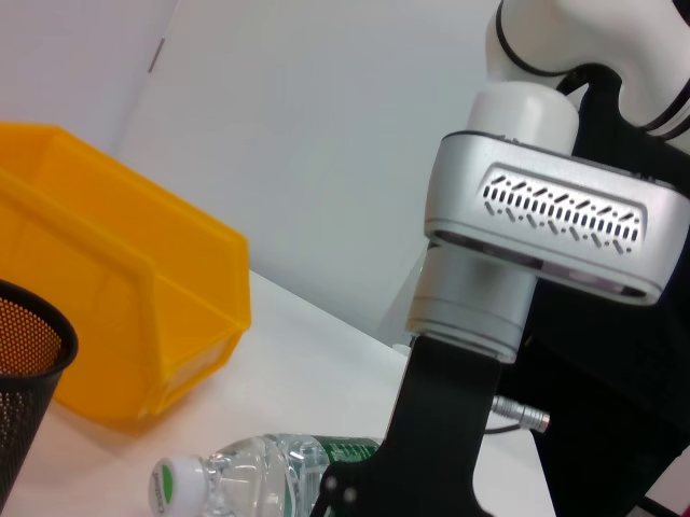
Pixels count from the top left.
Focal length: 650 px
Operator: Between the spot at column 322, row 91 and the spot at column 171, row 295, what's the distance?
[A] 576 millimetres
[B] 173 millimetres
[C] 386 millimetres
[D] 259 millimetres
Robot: [C]
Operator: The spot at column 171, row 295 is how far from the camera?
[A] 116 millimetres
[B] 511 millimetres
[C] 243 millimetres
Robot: [B]
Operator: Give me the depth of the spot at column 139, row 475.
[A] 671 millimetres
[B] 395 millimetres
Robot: [B]
